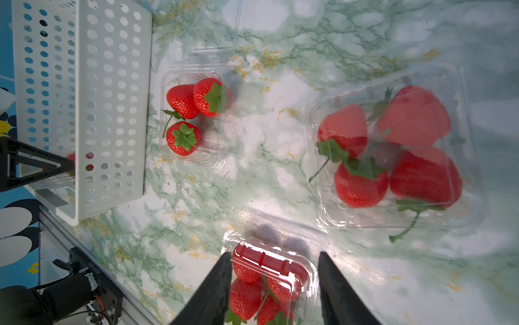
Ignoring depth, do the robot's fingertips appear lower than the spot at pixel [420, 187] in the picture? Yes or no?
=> yes
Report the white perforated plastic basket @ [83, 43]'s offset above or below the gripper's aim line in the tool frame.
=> up by 10.5 cm
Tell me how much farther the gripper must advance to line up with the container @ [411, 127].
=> approximately 5.8 cm
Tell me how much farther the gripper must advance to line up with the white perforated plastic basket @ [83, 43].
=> approximately 16.0 cm
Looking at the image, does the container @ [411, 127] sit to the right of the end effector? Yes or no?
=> yes
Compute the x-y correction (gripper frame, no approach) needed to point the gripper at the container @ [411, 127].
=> right by 9.6 cm, up by 5.0 cm
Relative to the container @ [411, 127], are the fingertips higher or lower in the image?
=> lower
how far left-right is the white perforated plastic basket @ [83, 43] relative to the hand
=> left by 20.1 cm
